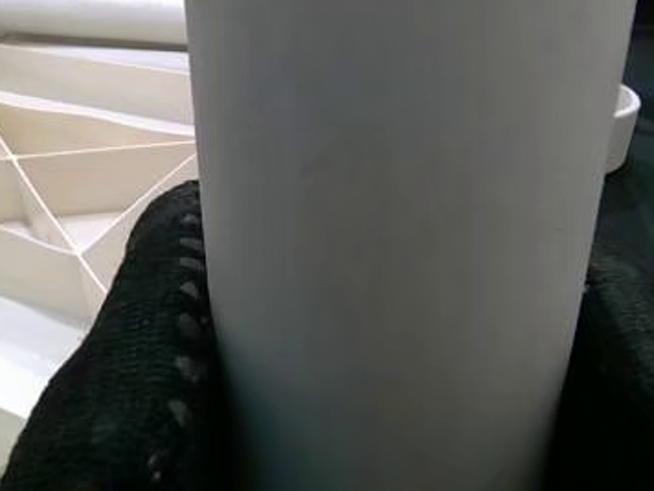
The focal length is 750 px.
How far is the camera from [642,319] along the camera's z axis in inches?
2.64

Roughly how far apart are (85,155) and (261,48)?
1.065 feet

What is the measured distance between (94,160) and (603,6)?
1.090 ft

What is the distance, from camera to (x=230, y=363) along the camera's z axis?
0.066m

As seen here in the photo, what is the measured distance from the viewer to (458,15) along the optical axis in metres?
0.049

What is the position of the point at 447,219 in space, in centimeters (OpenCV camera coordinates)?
(0.9, -0.2, 5.4)

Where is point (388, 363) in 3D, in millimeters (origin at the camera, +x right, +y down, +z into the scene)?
(5, 9, 59)

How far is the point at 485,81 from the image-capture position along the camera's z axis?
5.1cm

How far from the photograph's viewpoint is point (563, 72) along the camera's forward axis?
0.053 m

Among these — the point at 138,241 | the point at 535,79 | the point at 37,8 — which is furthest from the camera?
the point at 37,8

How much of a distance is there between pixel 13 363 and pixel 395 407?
9.71 inches

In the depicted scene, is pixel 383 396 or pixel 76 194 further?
pixel 76 194

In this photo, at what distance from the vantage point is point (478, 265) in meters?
0.056

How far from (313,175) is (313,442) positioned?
0.024 meters

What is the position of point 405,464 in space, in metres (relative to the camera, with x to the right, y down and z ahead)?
(0.006, 0.018, 0.065)

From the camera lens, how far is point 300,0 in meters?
0.050

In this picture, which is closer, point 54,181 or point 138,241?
point 138,241

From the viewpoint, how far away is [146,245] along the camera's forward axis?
76 millimetres

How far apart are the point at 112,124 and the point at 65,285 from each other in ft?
0.431

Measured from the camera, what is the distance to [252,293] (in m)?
0.060

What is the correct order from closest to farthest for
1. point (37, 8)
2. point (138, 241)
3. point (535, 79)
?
point (535, 79) → point (138, 241) → point (37, 8)

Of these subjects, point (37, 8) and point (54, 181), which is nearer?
point (54, 181)

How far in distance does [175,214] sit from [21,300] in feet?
0.830
